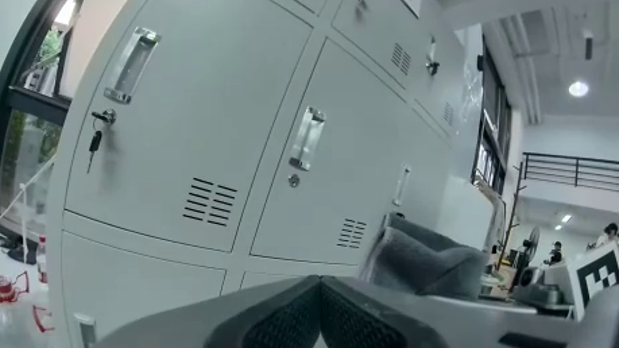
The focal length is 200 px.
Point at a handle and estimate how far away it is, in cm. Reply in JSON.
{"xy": [305, 145], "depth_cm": 35.0}
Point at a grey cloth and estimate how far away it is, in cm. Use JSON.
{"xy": [413, 259], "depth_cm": 14.8}
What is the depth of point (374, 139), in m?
0.43
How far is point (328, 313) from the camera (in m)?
0.09
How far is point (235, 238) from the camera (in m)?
0.31
